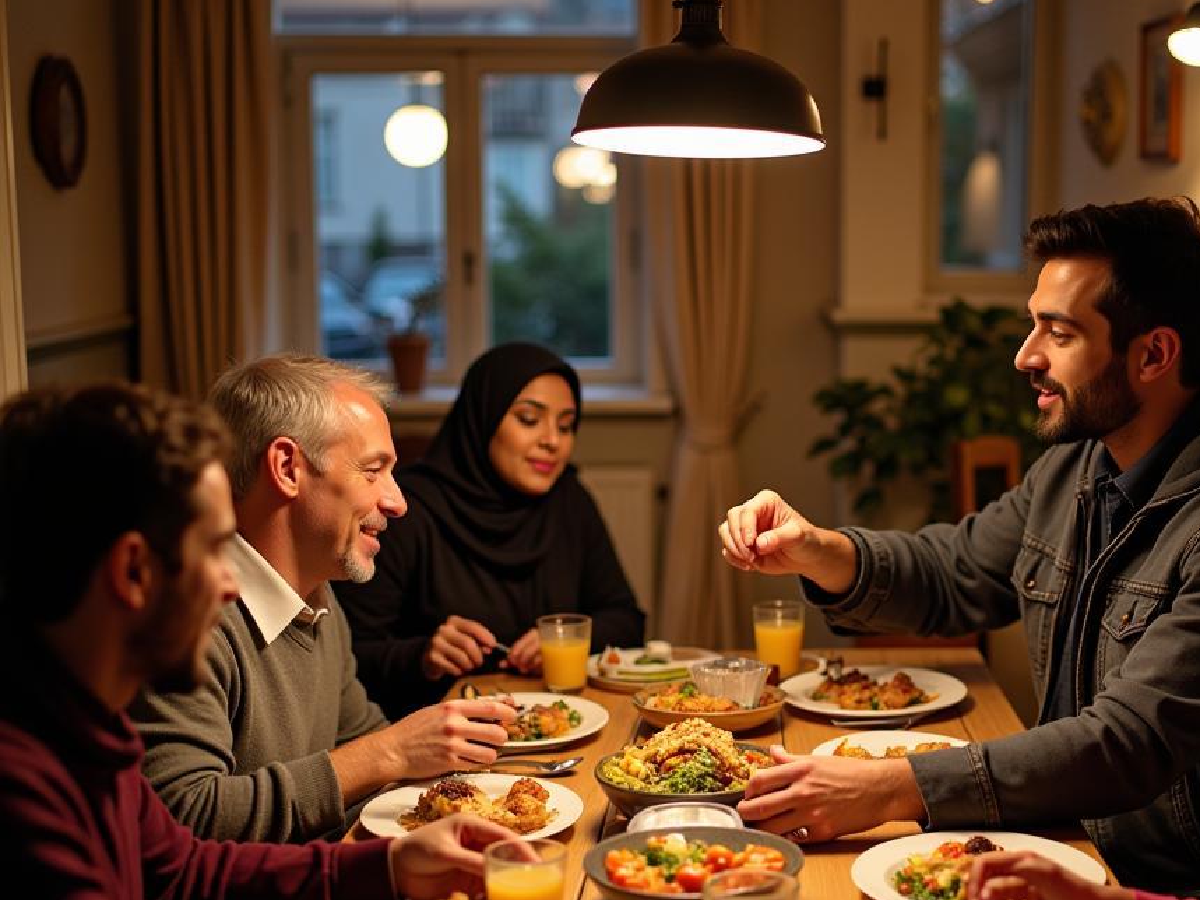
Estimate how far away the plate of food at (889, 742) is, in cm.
232.8
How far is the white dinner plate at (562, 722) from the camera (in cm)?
252.1
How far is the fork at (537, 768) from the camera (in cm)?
229.7
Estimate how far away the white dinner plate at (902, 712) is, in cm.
265.2
